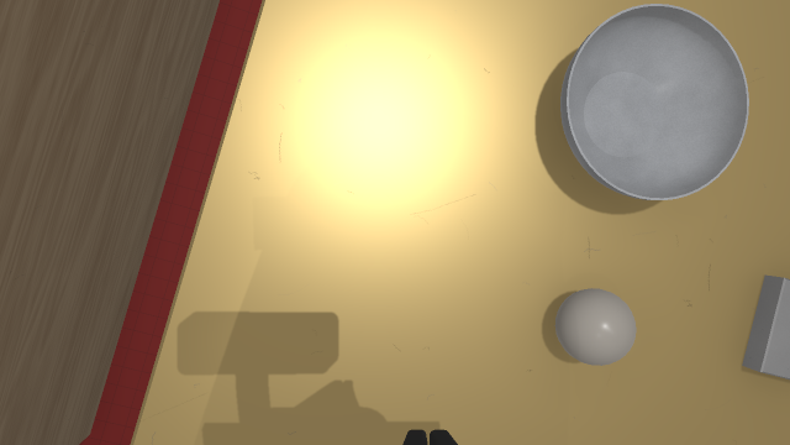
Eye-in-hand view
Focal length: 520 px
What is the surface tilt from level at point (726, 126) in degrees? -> about 71°
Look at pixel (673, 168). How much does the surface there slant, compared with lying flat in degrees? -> about 44°
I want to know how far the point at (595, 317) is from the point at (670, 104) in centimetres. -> about 13.1 cm
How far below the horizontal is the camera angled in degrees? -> about 83°
